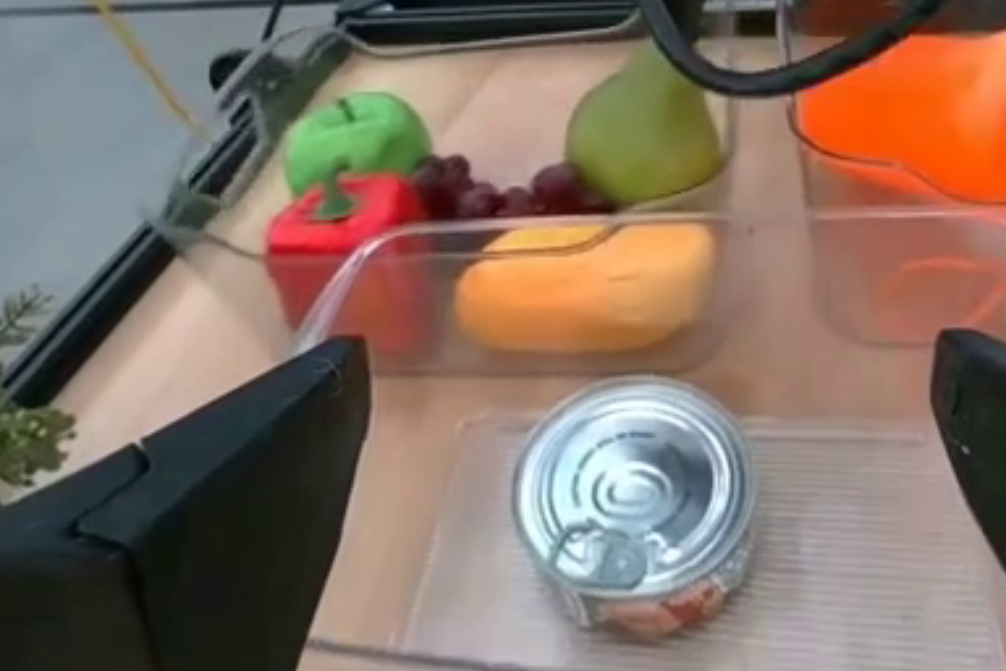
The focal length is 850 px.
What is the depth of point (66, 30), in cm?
315.7
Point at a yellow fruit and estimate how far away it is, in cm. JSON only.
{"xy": [580, 281], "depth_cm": 35.6}
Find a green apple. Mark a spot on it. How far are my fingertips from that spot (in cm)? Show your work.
Where the fingertips would meet: at (651, 361), depth ≈ 11.0 cm
Green apple: at (357, 140), depth ≈ 41.9 cm
Ahead = object depth − fingertip depth = 41.9 − 11.0 = 30.9 cm
Right of the fingertips ≈ -11.6 cm
Down from the fingertips ≈ -5.5 cm
Total distance = √(ahead² + right² + down²) = √(30.9² + (-11.6)² + (-5.5)²) = 33.5 cm
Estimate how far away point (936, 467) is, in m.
0.321
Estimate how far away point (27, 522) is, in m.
0.061
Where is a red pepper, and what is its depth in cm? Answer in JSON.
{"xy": [328, 231], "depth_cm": 37.1}
